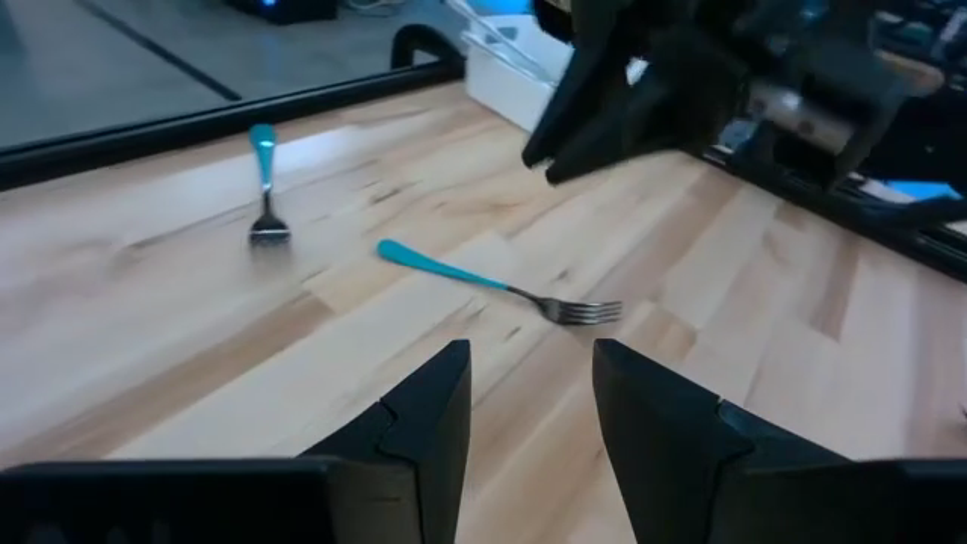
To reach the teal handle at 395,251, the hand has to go left.
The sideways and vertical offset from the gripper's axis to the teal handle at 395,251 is 8 cm left and 5 cm down.
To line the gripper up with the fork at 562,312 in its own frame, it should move 4 cm right and 8 cm down.
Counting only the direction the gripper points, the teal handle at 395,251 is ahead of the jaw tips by 24 cm.
